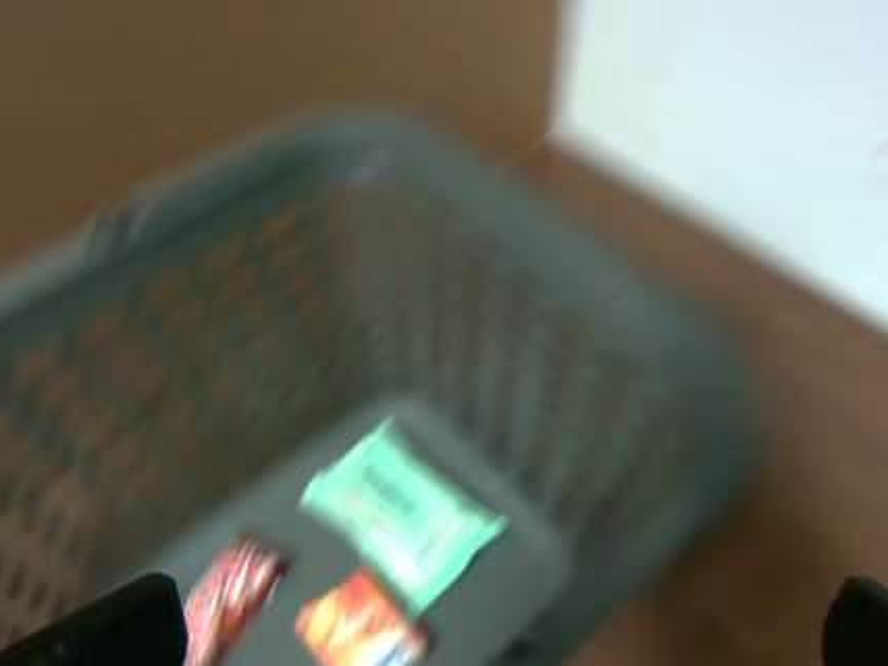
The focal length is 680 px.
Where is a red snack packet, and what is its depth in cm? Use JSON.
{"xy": [229, 594], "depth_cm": 45.3}
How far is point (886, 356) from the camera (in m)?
0.633
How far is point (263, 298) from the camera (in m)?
0.412
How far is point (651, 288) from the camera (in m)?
0.306
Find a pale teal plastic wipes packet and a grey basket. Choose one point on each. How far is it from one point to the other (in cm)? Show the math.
Pale teal plastic wipes packet: at (408, 519), depth ≈ 48.8 cm
Grey basket: at (335, 273), depth ≈ 44.2 cm
Gap in the image plane ≈ 17.5 cm
Depth gap = 48.8 − 44.2 = 4.6 cm
Straight-line distance = √(gap in the image plane² + depth gap²) = √(17.5² + 4.6²) = 18.1 cm
